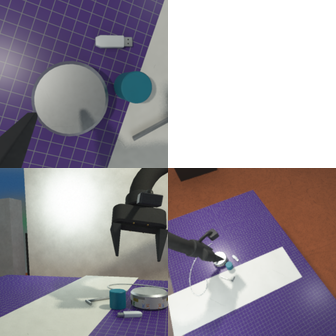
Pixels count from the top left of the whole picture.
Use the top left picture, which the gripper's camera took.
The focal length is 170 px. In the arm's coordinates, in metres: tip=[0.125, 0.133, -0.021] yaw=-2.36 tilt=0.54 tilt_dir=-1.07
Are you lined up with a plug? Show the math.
Plug: at (113, 41)
Spot straight below the gripper: (93, 98)
Error right in the picture: about 0.032 m
Error up in the picture: about 0.070 m
Picture right, in the arm's axes = (cos(yaw), sin(yaw)) = (cos(-2.36), sin(-2.36)) = (-0.710, -0.704)
Picture up, in the arm's axes = (-sin(yaw), cos(yaw)) = (0.704, -0.710)
Move = error right * picture right + error up * picture up = 0.032 * (-0.710, -0.704) + 0.070 * (0.704, -0.710) = (0.027, -0.072) m
Goal = tip + move = (0.125, 0.133) + (0.027, -0.072) = (0.152, 0.061) m
Length of the move = sqrt(0.027^2 + (-0.072)^2) = 0.077 m
Lined up (within 0.02 m)? 0.077 >= 0.02, so no
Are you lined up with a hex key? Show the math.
Hex key: at (156, 125)
Spot straight below the gripper: (93, 98)
Error right in the picture: about 0.090 m
Error up in the picture: about -0.046 m
Picture right, in the arm's axes = (cos(yaw), sin(yaw)) = (cos(-2.36), sin(-2.36)) = (-0.710, -0.704)
Picture up, in the arm's axes = (-sin(yaw), cos(yaw)) = (0.704, -0.710)
Move = error right * picture right + error up * picture up = 0.090 * (-0.710, -0.704) + (-0.046) * (0.704, -0.710) = (-0.096, -0.031) m
Goal = tip + move = (0.125, 0.133) + (-0.096, -0.031) = (0.029, 0.102) m
Length of the move = sqrt((-0.096)^2 + (-0.031)^2) = 0.101 m
Lined up (within 0.02 m)? 0.101 >= 0.02, so no
